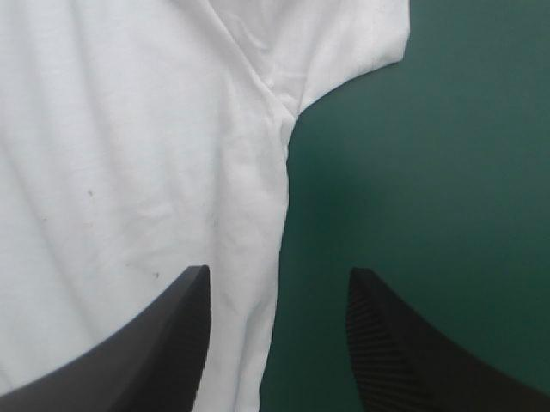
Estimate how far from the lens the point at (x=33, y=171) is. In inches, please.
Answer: approx. 8.3 inches
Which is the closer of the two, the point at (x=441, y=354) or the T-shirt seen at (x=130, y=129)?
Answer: the point at (x=441, y=354)
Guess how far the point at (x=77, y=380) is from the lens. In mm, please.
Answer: approx. 66 millimeters
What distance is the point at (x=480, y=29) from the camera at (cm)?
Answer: approx. 19.7 centimeters
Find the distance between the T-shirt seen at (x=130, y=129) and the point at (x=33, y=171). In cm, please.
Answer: approx. 5.2 centimeters
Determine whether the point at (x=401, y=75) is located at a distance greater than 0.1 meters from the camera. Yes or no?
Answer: yes
